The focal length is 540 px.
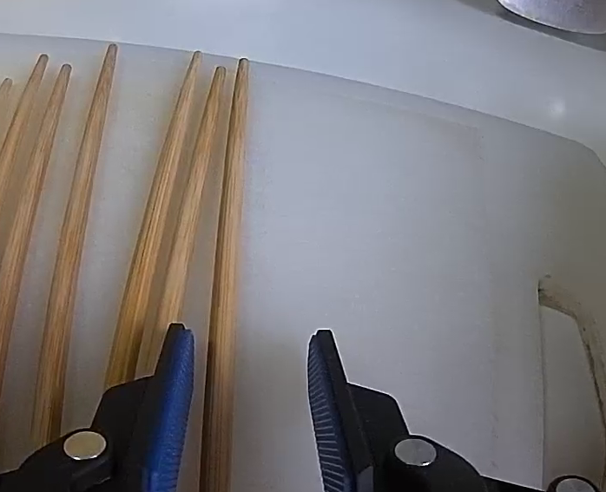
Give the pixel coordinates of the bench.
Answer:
[385,1]

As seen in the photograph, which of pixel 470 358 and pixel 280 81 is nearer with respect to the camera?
pixel 470 358

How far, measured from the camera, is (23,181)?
16.2 centimetres

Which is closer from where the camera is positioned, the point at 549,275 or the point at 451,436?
the point at 451,436

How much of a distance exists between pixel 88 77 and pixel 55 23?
10.1 centimetres

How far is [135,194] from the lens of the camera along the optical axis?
6.51 inches

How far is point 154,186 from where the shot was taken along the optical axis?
6.54 inches

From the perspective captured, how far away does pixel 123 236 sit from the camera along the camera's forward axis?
154mm

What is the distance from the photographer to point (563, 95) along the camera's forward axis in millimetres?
273

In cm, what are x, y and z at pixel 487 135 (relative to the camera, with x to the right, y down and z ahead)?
(7.9, -4.6, 21.4)

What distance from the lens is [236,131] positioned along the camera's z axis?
0.19 m

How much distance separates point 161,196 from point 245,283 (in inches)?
1.59

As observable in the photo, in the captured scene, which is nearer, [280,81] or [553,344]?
[553,344]

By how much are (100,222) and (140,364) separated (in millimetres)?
52

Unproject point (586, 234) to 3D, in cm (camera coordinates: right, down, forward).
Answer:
(10.9, -0.3, 18.3)

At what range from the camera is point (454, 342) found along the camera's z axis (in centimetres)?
14.6

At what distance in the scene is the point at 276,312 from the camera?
14.5 cm

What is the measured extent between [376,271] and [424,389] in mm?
40
